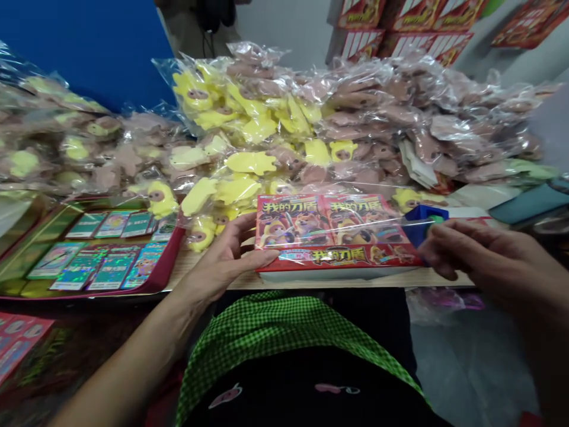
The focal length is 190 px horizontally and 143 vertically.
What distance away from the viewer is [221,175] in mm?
436

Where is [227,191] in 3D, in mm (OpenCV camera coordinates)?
(-121, -62, 390)

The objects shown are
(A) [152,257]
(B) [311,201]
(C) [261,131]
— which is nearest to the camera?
(B) [311,201]

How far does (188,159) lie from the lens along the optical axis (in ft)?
1.319

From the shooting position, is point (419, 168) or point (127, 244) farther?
point (419, 168)

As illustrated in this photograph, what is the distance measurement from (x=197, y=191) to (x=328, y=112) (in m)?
0.420

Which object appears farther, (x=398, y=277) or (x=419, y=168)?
(x=419, y=168)

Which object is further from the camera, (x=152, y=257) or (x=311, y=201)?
(x=152, y=257)

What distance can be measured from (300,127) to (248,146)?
5.00 inches

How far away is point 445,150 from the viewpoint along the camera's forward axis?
0.474 metres

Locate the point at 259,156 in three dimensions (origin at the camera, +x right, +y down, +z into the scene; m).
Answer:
(-0.055, -0.160, 0.393)

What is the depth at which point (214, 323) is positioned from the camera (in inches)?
15.81

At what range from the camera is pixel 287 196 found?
0.299m

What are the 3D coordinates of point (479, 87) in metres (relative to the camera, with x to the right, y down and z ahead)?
(0.512, -0.440, 0.507)

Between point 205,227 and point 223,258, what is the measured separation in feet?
0.651

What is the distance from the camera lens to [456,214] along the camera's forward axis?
0.495 meters

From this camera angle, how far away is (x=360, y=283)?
14.01 inches

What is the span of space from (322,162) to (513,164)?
0.443 m

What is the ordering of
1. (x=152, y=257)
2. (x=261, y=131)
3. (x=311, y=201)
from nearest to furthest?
(x=311, y=201) < (x=152, y=257) < (x=261, y=131)

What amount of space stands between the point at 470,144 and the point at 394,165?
15.3cm

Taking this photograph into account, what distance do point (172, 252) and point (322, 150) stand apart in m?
0.451

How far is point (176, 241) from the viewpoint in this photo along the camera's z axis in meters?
0.357

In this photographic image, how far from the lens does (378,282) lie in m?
0.361
